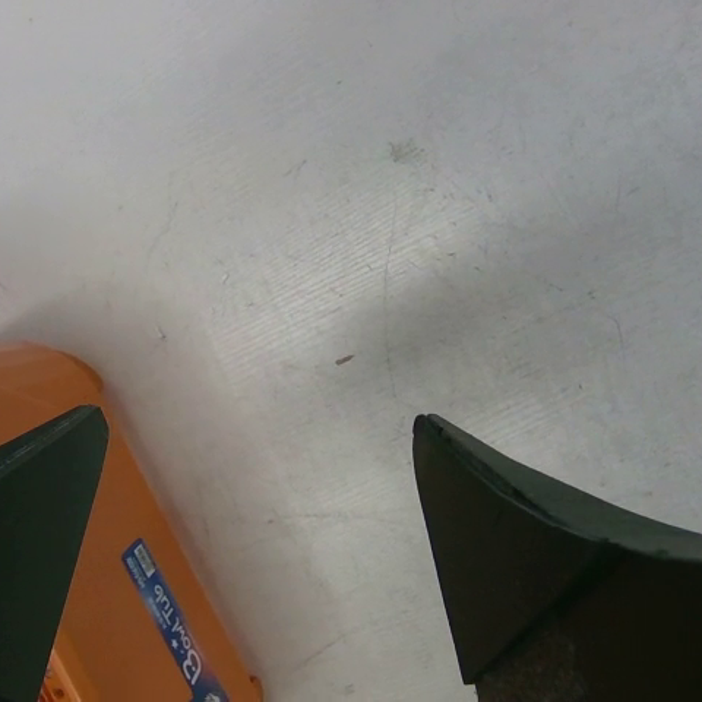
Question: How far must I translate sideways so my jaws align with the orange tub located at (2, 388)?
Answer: Left by 14.0 cm

